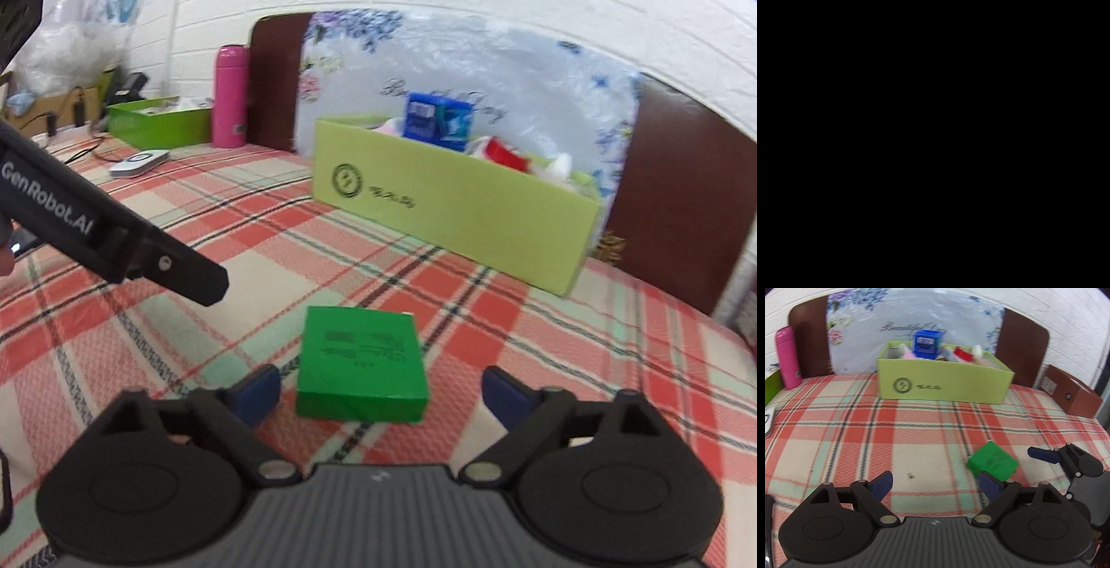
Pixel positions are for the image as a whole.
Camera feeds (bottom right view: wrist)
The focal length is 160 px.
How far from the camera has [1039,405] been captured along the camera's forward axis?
1.324 ft

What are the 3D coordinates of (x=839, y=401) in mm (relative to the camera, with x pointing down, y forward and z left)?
(-67, 289, 201)

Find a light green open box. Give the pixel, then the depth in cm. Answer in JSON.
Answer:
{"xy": [943, 386], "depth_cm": 30.8}

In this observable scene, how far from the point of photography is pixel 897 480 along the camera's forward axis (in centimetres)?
19.7

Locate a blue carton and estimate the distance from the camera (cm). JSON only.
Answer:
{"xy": [926, 344], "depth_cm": 29.2}

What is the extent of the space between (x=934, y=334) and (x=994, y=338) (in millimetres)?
220

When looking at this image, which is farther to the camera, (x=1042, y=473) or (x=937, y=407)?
(x=937, y=407)

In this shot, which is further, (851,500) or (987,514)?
(851,500)

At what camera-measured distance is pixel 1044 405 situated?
1.355 feet

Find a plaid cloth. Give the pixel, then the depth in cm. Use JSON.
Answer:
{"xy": [915, 426], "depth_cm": 26.9}

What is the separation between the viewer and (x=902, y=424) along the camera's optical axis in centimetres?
26.7

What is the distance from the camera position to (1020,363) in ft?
1.460

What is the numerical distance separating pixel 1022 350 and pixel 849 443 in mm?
538

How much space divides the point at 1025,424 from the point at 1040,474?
0.138 m

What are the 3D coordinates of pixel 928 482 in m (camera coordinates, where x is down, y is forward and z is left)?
(0.063, 0.199, 0.008)

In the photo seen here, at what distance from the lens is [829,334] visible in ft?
0.993

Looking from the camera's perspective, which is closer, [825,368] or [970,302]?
[970,302]

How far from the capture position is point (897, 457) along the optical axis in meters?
0.221

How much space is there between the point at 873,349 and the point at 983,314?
317mm

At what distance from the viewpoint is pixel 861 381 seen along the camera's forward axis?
0.361 meters
